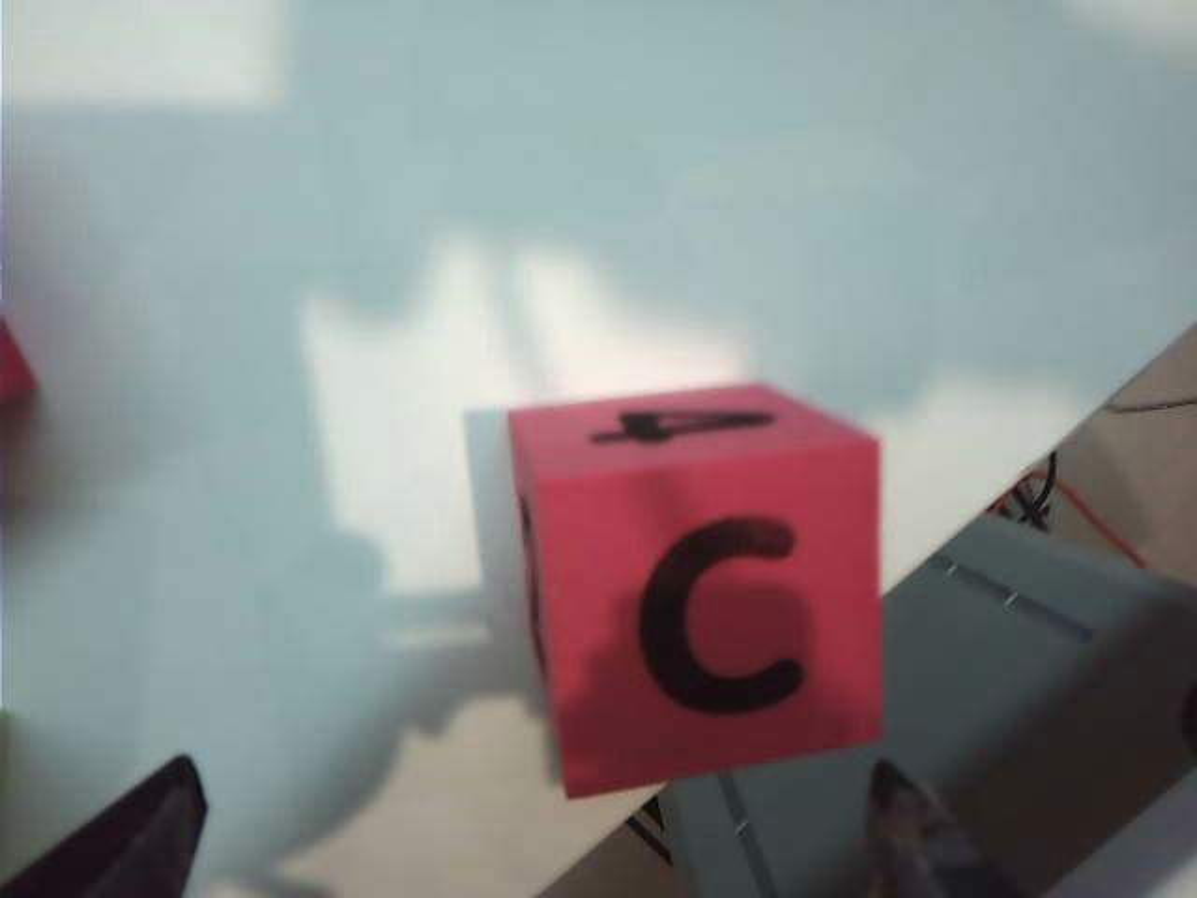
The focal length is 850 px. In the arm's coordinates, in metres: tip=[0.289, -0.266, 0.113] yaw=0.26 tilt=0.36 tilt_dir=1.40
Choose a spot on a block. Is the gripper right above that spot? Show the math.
Block: at (700, 522)
Going straight down, the gripper lands at: (508, 571)
Gap right in the picture ≈ 0.025 m
Gap up in the picture ≈ 0.023 m
Picture right, in the arm's axes = (cos(yaw), sin(yaw)) = (cos(0.26), sin(0.26)) = (0.966, 0.257)
Picture up, in the arm's axes = (-sin(yaw), cos(yaw)) = (-0.257, 0.966)
Move = gap right × picture right + gap up × picture up = 0.025 × (0.966, 0.257) + 0.023 × (-0.257, 0.966) = (0.018, 0.029) m
Target = tip + move = (0.289, -0.266) + (0.018, 0.029) = (0.307, -0.237) m
Length of the move = √(0.018² + 0.029²) = 0.034 m
Lined up (within 0.02 m)? 0.034 ≥ 0.02, so no
